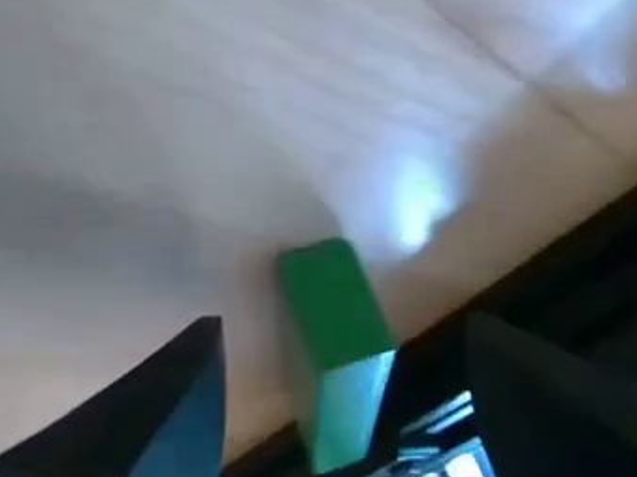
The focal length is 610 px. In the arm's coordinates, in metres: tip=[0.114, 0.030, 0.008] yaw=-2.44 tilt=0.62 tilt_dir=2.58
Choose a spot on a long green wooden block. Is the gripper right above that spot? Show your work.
Long green wooden block: pixel (332, 353)
Going straight down, the gripper lands at: (352, 342)
Offset right in the image ≈ -0.005 m
Offset up in the image ≈ 0.004 m
Image right, in the arm's axes = (cos(yaw), sin(yaw)) = (cos(-2.44), sin(-2.44)) = (-0.764, -0.645)
Image up, in the arm's axes = (-sin(yaw), cos(yaw)) = (0.645, -0.764)
Move = offset right * image right + offset up * image up = -0.005 * (-0.764, -0.645) + 0.004 * (0.645, -0.764) = (0.006, 0.000) m
Target = tip + move = (0.114, 0.030) + (0.006, 0.000) = (0.120, 0.030) m
Length of the move = sqrt(0.006^2 + 0.000^2) = 0.006 m
Lined up (within 0.02 m)? 0.006 < 0.02, so yes
